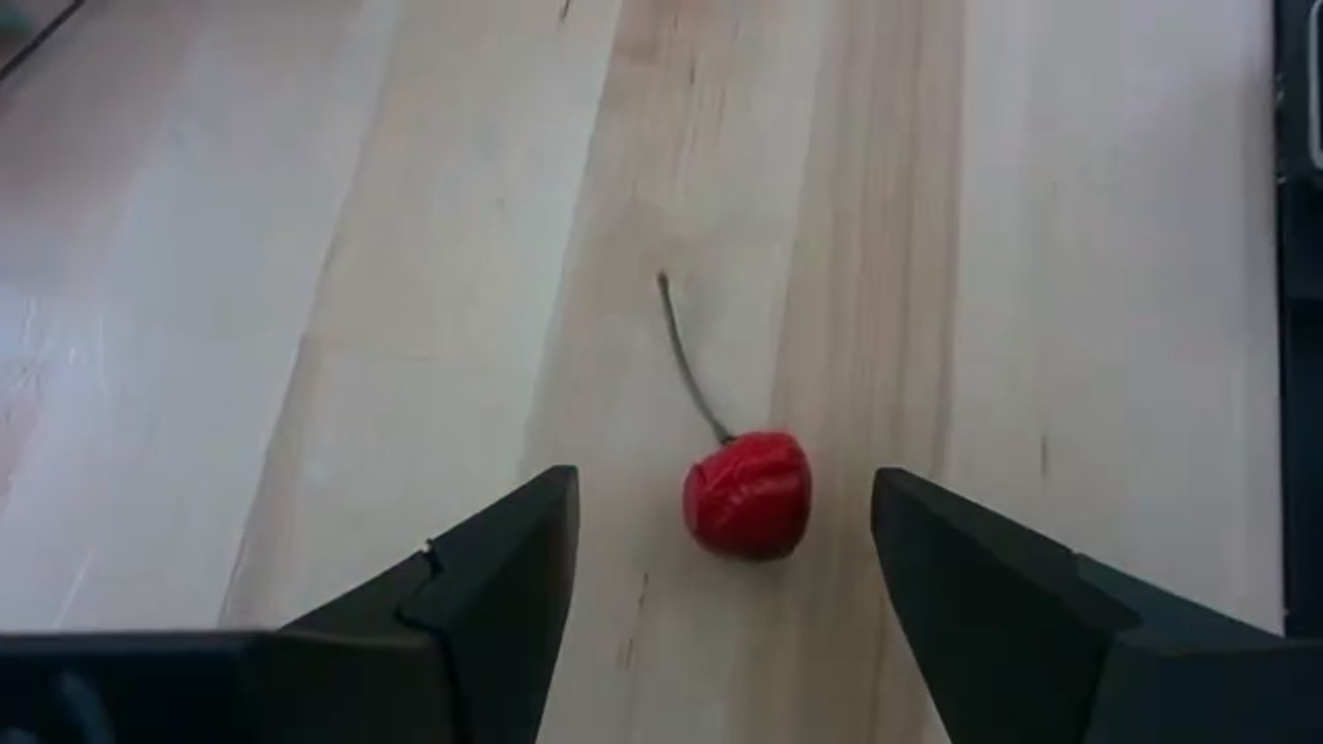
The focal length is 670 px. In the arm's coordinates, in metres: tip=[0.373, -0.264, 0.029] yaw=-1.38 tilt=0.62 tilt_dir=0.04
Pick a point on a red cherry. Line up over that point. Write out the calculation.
Red cherry: pixel (749, 492)
Where the gripper would land: (728, 494)
Error right in the picture ≈ 0.003 m
Error up in the picture ≈ -0.001 m
Picture right, in the arm's axes = (cos(yaw), sin(yaw)) = (cos(-1.38), sin(-1.38)) = (0.190, -0.982)
Picture up, in the arm's axes = (-sin(yaw), cos(yaw)) = (0.982, 0.190)
Move = error right × picture right + error up × picture up = 0.003 × (0.190, -0.982) + (-0.001) × (0.982, 0.190) = (0.000, -0.003) m
New position = tip + move = (0.373, -0.264) + (0.000, -0.003) = (0.373, -0.267) m
Length of the move = √(0.000² + (-0.003)²) = 0.003 m
Lined up to begin with (within 0.02 m)? 0.003 < 0.02, so yes
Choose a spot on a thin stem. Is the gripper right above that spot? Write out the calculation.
Thin stem: pixel (681, 358)
Where the gripper would land: (728, 494)
Error right in the picture ≈ -0.006 m
Error up in the picture ≈ 0.027 m
Picture right, in the arm's axes = (cos(yaw), sin(yaw)) = (cos(-1.38), sin(-1.38)) = (0.190, -0.982)
Picture up, in the arm's axes = (-sin(yaw), cos(yaw)) = (0.982, 0.190)
Move = error right × picture right + error up × picture up = -0.006 × (0.190, -0.982) + 0.027 × (0.982, 0.190) = (0.025, 0.011) m
New position = tip + move = (0.373, -0.264) + (0.025, 0.011) = (0.398, -0.253) m
Length of the move = √(0.025² + 0.011²) = 0.027 m
Lined up (within 0.02 m)? 0.027 ≥ 0.02, so no
